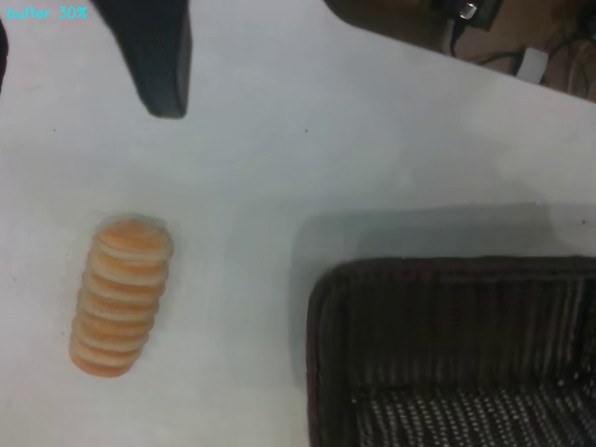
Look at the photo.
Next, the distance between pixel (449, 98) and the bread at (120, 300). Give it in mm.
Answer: 308 mm.
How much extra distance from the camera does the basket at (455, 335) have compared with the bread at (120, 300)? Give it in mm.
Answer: 82 mm.
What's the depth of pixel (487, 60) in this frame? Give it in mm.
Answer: 1246 mm.
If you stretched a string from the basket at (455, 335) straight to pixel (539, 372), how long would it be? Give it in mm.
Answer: 86 mm.
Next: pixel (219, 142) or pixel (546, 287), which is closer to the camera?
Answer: Pixel (219, 142).
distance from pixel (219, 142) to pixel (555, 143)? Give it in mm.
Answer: 281 mm.
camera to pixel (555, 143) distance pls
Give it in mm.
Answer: 482 mm.
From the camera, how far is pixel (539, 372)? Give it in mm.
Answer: 538 mm.
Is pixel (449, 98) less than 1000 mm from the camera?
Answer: Yes.
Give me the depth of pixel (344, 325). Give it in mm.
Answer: 512 mm.
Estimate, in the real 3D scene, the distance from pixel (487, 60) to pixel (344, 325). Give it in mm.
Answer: 931 mm.
